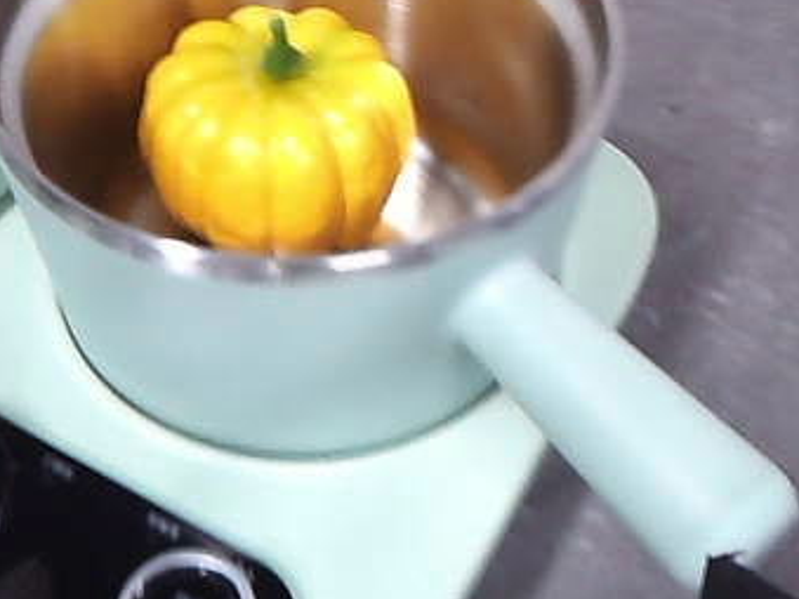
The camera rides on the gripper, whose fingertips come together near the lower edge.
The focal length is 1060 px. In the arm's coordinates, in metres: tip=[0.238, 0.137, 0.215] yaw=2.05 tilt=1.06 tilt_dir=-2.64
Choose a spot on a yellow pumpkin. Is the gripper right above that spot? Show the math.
Yellow pumpkin: pixel (276, 121)
Spot straight below the gripper: below the picture
Gap right in the picture ≈ -0.030 m
Gap up in the picture ≈ 0.177 m
Picture right, in the arm's axes = (cos(yaw), sin(yaw)) = (cos(2.05), sin(2.05)) = (-0.461, 0.887)
Picture up, in the arm's axes = (-sin(yaw), cos(yaw)) = (-0.887, -0.461)
Move = gap right * picture right + gap up * picture up = -0.030 * (-0.461, 0.887) + 0.177 * (-0.887, -0.461) = (-0.143, -0.108) m
Target = tip + move = (0.238, 0.137) + (-0.143, -0.108) = (0.095, 0.029) m
Length of the move = sqrt((-0.143)^2 + (-0.108)^2) = 0.179 m
Lined up (within 0.02 m)? 0.179 >= 0.02, so no
